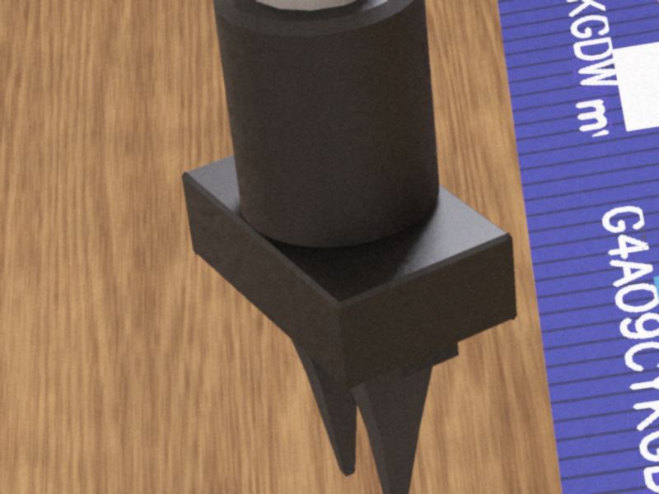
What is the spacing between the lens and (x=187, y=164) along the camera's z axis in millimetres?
2379

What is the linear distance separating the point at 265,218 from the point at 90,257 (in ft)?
5.526

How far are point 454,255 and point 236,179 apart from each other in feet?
0.274

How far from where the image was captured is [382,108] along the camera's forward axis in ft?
2.029

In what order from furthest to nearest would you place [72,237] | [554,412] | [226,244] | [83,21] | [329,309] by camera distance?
1. [83,21]
2. [72,237]
3. [554,412]
4. [226,244]
5. [329,309]

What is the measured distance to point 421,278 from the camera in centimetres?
62.9

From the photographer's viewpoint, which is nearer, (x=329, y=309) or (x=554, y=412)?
(x=329, y=309)

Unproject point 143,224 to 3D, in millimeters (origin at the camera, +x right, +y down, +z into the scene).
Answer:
(-196, -24, 2329)

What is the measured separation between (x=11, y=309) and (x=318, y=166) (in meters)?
1.691

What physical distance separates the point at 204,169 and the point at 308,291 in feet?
0.247

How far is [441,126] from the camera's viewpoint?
234.4cm

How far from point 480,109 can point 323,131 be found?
174.4cm

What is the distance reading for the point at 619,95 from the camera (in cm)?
123.6

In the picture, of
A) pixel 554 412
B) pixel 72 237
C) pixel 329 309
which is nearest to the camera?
pixel 329 309

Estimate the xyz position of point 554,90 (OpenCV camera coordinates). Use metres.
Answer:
(0.127, -0.089, 1.248)

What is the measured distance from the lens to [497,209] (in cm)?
224.7

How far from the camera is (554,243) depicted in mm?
1170

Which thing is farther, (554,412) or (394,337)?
(554,412)

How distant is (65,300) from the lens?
2.275 metres

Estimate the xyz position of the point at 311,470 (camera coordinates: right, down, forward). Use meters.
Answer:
(-0.017, 0.209, 2.066)

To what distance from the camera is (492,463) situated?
2.032 metres

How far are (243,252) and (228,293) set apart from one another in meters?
1.576

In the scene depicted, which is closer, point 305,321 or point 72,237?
point 305,321
